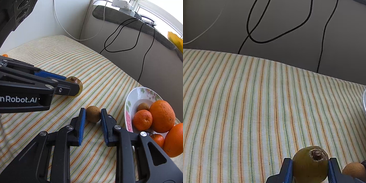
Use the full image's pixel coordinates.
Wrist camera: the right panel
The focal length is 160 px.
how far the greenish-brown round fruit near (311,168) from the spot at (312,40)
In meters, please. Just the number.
0.343
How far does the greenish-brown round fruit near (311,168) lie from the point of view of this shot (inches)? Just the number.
4.0
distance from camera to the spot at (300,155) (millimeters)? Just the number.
109
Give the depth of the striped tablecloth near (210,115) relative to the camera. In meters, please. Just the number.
0.158
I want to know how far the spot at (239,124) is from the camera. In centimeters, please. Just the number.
15.8
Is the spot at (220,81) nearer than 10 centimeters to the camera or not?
No
